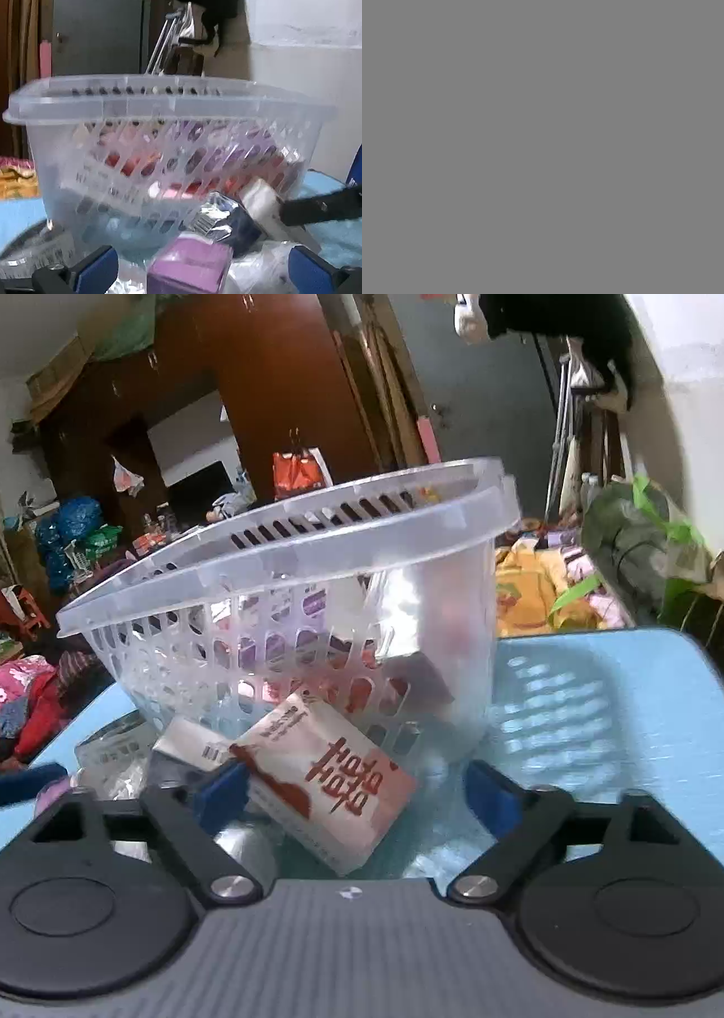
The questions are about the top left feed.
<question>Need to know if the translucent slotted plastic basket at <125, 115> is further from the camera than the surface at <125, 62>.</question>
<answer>no</answer>
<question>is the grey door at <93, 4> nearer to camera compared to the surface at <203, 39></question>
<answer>no</answer>
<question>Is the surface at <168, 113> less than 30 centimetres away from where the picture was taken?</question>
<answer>yes</answer>
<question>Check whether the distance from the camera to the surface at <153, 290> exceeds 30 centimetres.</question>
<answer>no</answer>
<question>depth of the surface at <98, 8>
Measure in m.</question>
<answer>2.386 metres</answer>
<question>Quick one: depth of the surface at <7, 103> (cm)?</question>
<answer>201.5 centimetres</answer>
